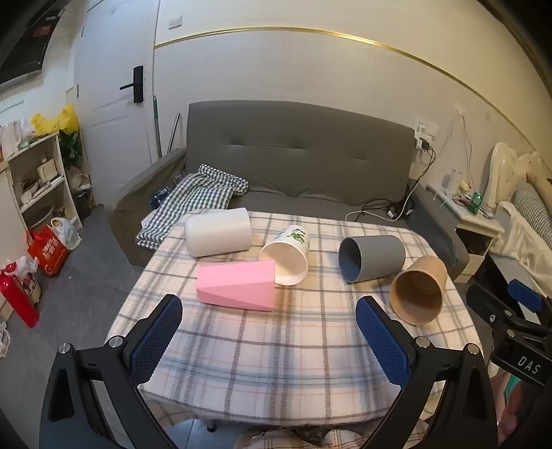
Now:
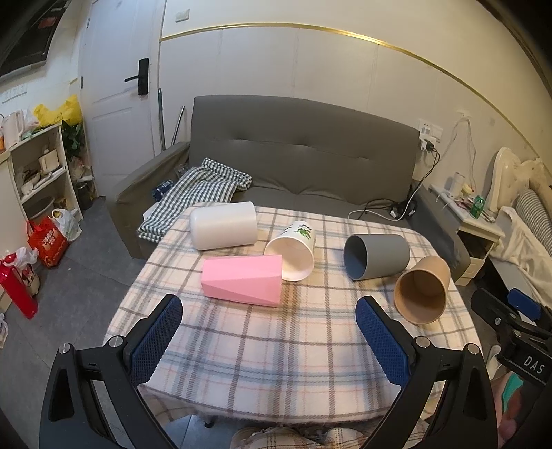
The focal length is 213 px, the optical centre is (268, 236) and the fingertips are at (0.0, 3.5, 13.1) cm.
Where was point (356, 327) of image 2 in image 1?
[352, 329]
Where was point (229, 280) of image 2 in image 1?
[224, 286]
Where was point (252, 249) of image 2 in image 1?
[247, 255]
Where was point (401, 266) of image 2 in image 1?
[397, 267]
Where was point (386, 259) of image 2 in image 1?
[381, 260]
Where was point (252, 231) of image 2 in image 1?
[246, 237]
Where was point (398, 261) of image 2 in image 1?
[393, 262]
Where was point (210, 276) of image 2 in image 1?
[205, 282]
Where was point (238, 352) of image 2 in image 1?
[234, 356]
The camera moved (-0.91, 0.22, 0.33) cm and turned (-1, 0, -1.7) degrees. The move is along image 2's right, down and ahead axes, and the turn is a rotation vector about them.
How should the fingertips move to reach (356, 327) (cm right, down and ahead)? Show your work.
Same point in image 1: (352, 329)
Lens distortion: too large to triangulate
Depth by eye ≈ 24.2 cm
Right of the camera ≈ 11.4 cm
Down from the camera ≈ 11.9 cm
From the fingertips = (right, down, depth) − fingertips = (11.4, 11.9, 24.2) − (0.0, 3.5, 13.1) = (11.4, 8.4, 11.1) cm
Is that point where the fingertips would close? no
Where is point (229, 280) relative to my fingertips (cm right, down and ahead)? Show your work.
Same point in image 1: (224, 286)
Lens distortion: small
Without the rotation = (224, 286) rotated by (1, 0, 1.7) degrees = (223, 281)
Parallax in x = 223 − 229 = -6 px, too small to triangulate
Depth by eye ≈ 23.4 cm
Right of the camera = (x − centre x) × depth / focal length = (229 − 268) × 23.4 / 213 = -4.3 cm
Down from the camera = (y − centre y) × depth / focal length = (280 − 236) × 23.4 / 213 = 4.8 cm
From the fingertips = (right, down, depth) − fingertips = (-4.3, 4.8, 23.4) − (0.0, 3.5, 13.1) = (-4.3, 1.3, 10.3) cm
Is that point where the fingertips would close? no
